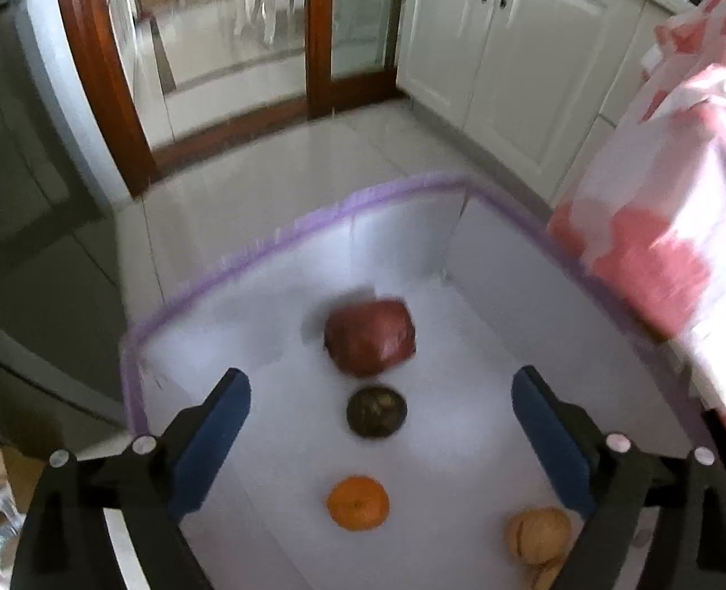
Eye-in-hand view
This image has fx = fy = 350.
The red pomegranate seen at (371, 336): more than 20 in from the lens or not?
no
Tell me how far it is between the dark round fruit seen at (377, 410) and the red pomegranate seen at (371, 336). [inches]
2
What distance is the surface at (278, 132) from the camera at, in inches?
46
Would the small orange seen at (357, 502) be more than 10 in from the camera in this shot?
no
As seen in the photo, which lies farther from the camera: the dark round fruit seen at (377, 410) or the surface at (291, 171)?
surface at (291, 171)
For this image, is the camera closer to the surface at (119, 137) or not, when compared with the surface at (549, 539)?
no
